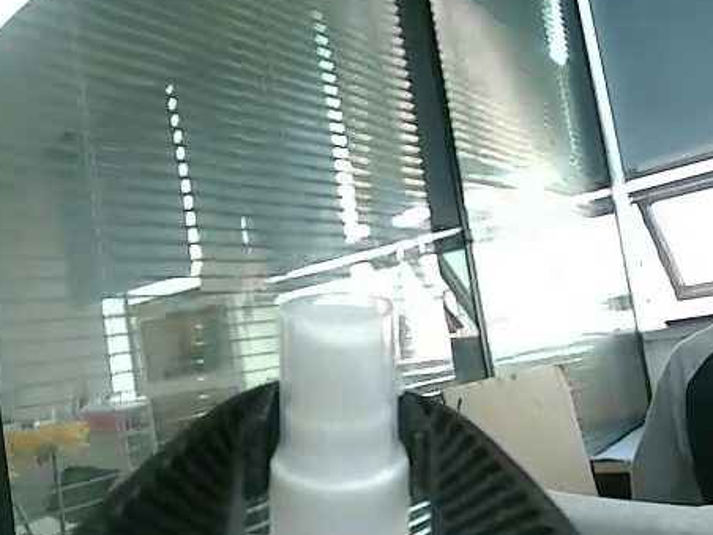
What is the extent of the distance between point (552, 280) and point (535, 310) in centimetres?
12.7

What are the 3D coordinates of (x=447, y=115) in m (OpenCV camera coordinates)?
(0.183, -0.305, 1.448)

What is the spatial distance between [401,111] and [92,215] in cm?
67.1

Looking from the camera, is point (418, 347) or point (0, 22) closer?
point (0, 22)

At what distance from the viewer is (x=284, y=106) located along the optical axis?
110.0 cm

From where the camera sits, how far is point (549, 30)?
193.7 cm

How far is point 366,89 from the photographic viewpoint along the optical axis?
1.265 metres

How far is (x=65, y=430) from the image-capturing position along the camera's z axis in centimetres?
72.7

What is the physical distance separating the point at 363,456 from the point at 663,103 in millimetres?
2228

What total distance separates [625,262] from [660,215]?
0.259m

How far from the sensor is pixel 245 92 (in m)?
1.042

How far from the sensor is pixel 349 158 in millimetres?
1183

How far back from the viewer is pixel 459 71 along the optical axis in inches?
59.94

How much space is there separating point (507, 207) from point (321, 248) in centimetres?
60.5

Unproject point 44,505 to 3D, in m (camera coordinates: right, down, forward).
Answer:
(-0.308, 0.236, 0.704)

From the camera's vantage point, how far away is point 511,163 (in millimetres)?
1601

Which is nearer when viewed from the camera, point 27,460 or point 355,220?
point 27,460

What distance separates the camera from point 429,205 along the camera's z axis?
4.373ft

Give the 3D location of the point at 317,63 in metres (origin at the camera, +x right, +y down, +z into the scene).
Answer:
(-0.062, -0.330, 1.179)

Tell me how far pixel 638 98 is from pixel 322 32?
4.253 ft

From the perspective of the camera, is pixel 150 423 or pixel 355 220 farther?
pixel 355 220
